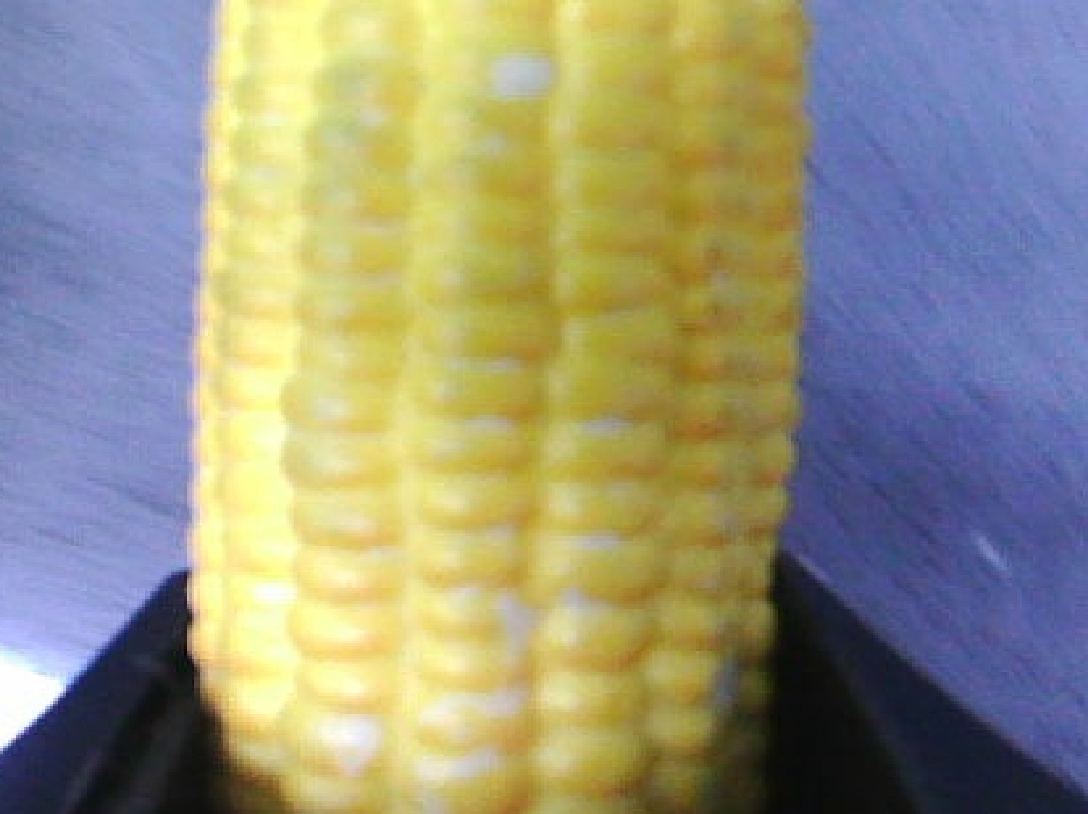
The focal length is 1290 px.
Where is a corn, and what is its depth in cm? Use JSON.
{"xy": [498, 321], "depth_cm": 7.8}
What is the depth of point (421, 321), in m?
0.079
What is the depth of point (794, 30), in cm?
8.9
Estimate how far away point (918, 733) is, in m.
0.078
